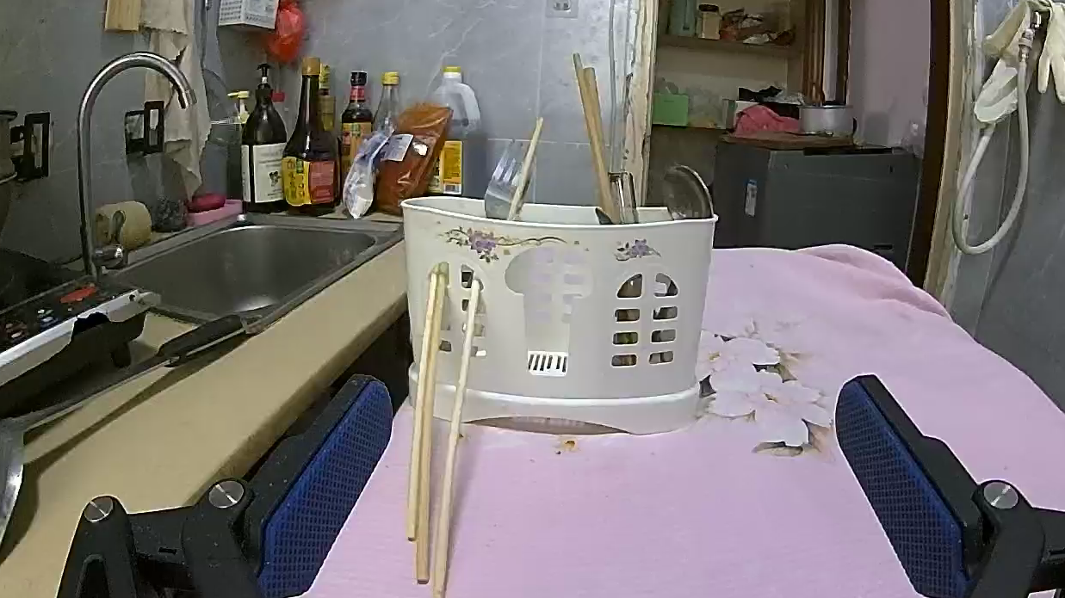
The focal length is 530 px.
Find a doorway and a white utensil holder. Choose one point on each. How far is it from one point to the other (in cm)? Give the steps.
Doorway: pixel (818, 20), depth ≈ 203.7 cm
White utensil holder: pixel (588, 323), depth ≈ 28.7 cm
Gap across the image ≈ 132.9 cm
Depth gap = 203.7 − 28.7 = 175.0 cm
Straight-line distance = √(gap across the image² + depth gap²) = √(132.9² + 175.0²) = 219.7 cm
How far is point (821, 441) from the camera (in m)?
0.292
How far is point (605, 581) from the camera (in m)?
0.185
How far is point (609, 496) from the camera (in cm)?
24.2
